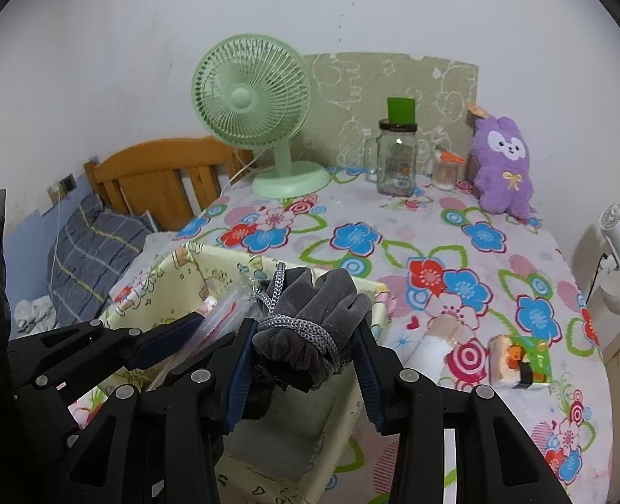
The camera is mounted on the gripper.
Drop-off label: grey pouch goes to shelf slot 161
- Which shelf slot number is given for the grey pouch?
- Slot 161
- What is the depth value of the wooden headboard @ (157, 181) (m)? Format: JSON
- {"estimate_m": 0.795}
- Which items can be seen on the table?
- Fan, glass jar, small jar, plush toy, storage bin, small colourful pack, white tube-like item
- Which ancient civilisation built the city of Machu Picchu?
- The Inca civilisation built Machu Picchu.
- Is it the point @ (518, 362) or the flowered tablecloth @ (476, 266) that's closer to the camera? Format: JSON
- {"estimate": "point @ (518, 362)"}
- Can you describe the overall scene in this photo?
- A black gripper holds a dark grey drawstring pouch above a cream patterned storage bin on a table with a floral cover. A pale green fan, a glass jar and a purple plush toy stand toward the back of the table. Behind it are a wooden headboard or chair back, some checked bedding and a plain pale wall.
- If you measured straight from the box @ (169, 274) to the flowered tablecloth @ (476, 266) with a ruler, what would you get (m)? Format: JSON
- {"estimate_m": 0.370}
